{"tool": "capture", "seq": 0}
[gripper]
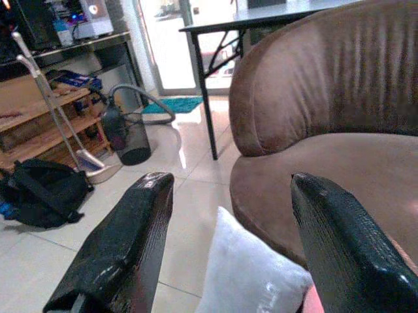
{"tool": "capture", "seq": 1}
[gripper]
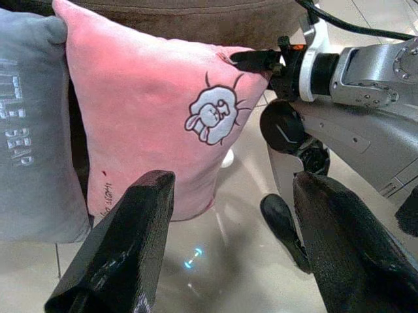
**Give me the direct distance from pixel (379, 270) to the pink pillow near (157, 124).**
About 30.3 cm, straight-line.

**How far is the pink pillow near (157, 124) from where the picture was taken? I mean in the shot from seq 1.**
About 33.5 cm.

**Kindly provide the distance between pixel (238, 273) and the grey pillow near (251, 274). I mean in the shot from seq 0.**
Best guess: 3.1 cm.

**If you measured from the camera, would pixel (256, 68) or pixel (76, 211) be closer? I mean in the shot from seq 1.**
Pixel (256, 68) is closer to the camera.

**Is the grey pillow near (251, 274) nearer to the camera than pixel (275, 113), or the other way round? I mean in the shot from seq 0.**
Pretty sure it's the grey pillow near (251, 274).

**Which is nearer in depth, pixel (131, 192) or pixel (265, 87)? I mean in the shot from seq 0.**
Pixel (131, 192).

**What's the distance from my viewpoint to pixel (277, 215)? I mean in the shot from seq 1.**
It's about 65.9 cm away.

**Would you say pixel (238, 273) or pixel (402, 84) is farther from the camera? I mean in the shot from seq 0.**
That's pixel (402, 84).

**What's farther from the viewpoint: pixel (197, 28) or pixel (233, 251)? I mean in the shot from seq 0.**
It's pixel (197, 28).

